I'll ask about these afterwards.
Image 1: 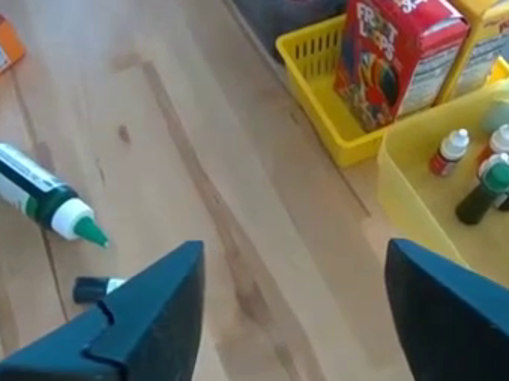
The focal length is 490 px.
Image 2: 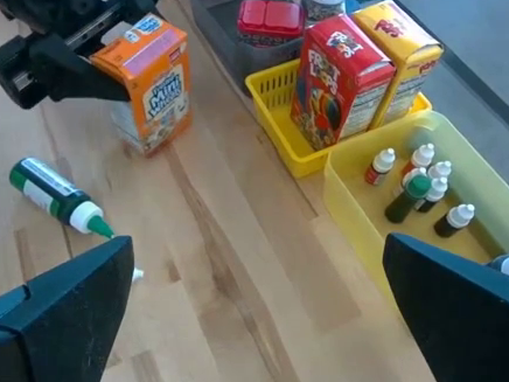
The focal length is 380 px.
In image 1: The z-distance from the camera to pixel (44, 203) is 0.343 m.
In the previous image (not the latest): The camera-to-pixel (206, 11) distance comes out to 0.475 m.
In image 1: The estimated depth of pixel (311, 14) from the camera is 0.382 m.
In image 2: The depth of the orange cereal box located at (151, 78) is 0.305 m.
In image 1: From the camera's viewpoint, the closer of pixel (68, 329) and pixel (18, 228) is pixel (68, 329).
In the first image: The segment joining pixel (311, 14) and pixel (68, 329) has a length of 0.359 m.
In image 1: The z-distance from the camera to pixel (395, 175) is 0.318 m.
